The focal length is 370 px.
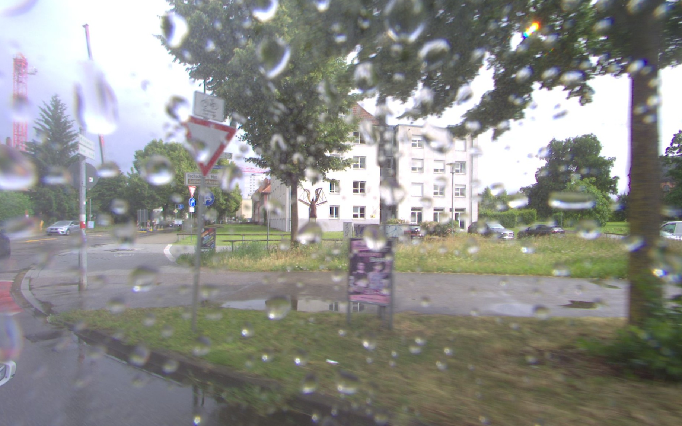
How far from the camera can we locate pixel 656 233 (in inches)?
150

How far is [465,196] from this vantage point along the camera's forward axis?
4482 cm

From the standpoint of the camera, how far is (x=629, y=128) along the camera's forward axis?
401cm

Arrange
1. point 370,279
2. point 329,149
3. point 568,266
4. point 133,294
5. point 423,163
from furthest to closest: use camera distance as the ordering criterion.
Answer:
point 423,163, point 329,149, point 568,266, point 133,294, point 370,279

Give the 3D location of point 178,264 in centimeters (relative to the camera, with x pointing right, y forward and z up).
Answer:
(-556, 1243, -169)

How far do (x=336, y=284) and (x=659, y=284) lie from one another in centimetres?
611

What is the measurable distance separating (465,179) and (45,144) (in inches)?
2219

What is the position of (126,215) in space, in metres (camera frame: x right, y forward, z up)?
(-44.27, 75.00, -0.45)

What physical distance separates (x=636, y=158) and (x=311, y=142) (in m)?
10.8

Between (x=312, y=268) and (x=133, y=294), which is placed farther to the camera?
(x=312, y=268)

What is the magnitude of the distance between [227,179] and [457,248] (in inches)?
352

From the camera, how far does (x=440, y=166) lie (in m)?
43.9

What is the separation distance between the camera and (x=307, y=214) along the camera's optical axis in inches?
1558

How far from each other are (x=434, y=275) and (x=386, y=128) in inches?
236

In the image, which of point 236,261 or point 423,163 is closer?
point 236,261

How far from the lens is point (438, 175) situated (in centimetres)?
4373

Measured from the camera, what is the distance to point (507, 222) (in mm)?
46247

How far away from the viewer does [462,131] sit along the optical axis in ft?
24.3

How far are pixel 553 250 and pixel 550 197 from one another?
61156 millimetres

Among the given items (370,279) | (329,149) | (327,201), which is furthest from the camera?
(327,201)

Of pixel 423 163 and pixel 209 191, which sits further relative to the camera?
pixel 423 163

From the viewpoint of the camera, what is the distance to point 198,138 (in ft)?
15.4

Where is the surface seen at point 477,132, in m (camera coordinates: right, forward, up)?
(2.70, 7.28, 1.54)
